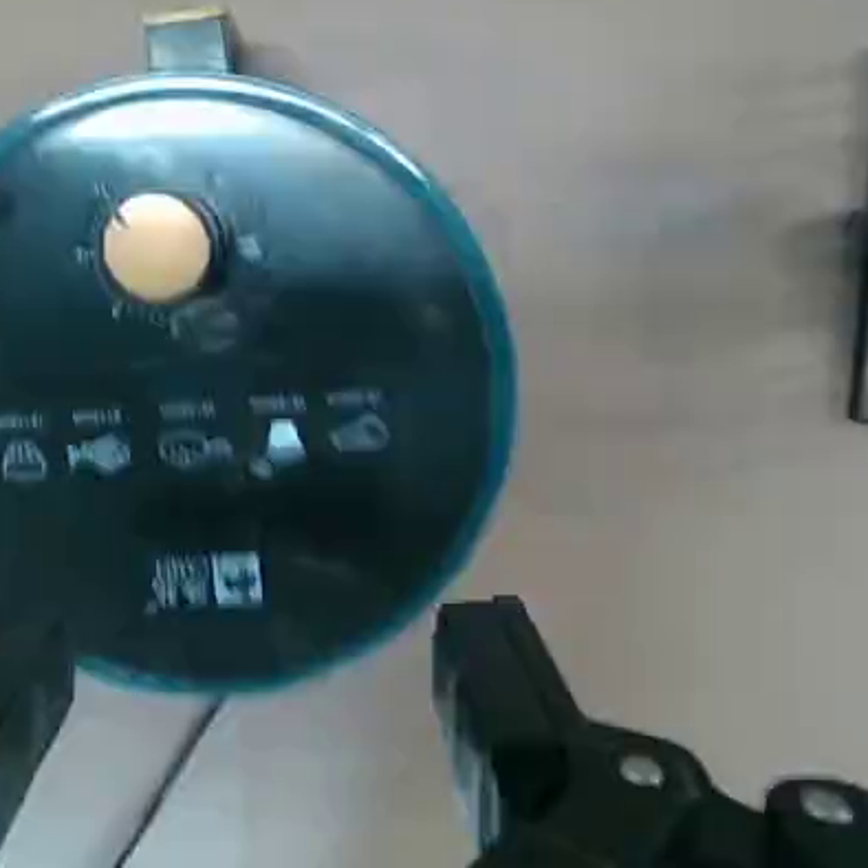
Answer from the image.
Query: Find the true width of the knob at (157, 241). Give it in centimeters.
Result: 3 centimeters
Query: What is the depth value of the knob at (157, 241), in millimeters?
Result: 246 millimeters
